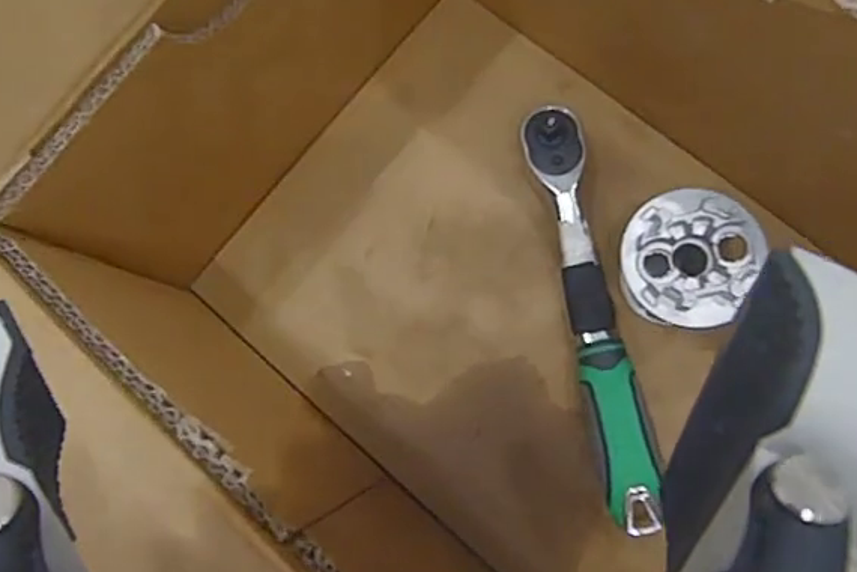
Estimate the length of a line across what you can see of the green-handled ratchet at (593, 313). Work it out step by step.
True size ≈ 20.0 cm
Endpoints: (545, 106), (645, 536)
Size in pixels = √((645 − 545)² + (536 − 106)²) = 441 px
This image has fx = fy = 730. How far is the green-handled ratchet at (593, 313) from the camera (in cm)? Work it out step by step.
Distance = focal length × true size / size in pixels = 730 × 20.0 / 441 = 33.1 cm
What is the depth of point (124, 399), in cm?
21.0
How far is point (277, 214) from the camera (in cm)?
38.4
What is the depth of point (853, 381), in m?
0.083
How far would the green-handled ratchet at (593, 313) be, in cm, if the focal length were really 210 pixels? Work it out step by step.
Distance = focal length × true size / size in pixels = 210 × 20.0 / 441 = 9.5 cm
